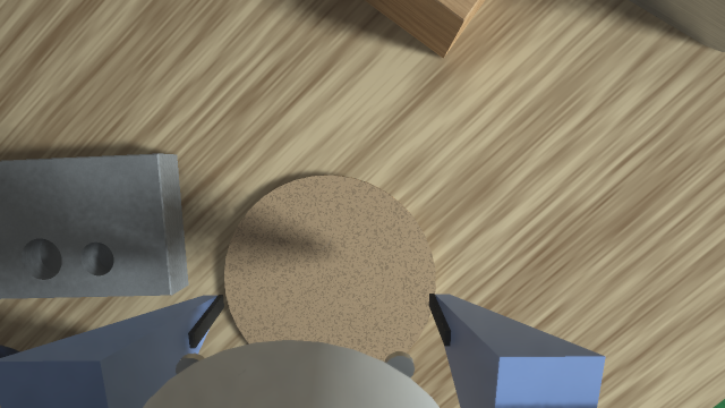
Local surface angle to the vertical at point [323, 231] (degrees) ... 90
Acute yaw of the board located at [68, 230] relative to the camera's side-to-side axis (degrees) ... 2
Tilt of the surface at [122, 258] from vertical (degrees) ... 90
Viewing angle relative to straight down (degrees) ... 7
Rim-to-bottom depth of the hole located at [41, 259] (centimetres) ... 0.8
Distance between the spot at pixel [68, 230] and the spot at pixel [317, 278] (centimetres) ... 10.2
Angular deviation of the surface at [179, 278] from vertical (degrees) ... 0
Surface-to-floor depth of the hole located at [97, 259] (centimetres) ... 0.9
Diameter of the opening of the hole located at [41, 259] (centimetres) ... 1.7
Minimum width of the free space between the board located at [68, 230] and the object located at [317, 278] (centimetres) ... 1.8
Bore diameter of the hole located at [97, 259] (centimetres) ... 1.4
